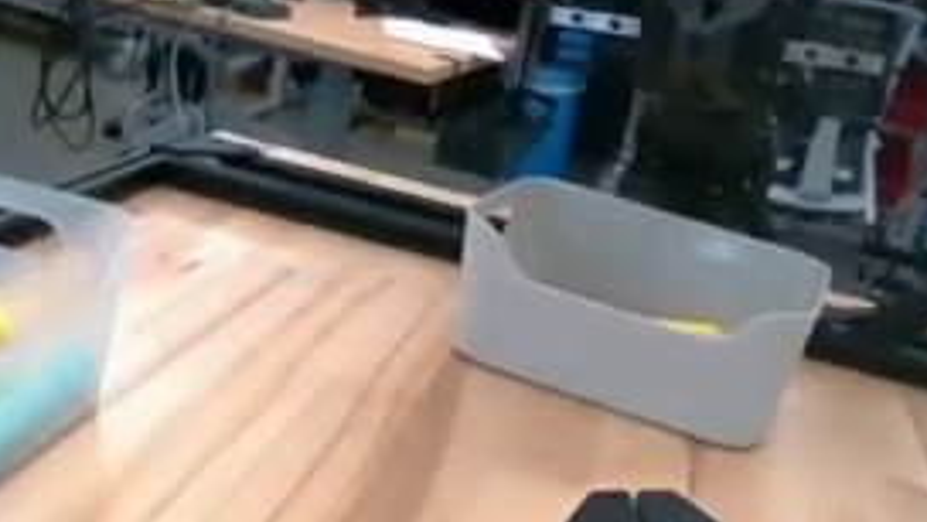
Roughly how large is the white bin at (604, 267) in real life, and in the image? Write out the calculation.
Actual size ≈ 18.1 cm
Opposite edges: (465, 251), (795, 361)
Apparent size = √((795 − 465)² + (361 − 251)²) = 348 px
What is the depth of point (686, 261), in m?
0.676
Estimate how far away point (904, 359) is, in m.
0.762
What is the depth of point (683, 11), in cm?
54.3
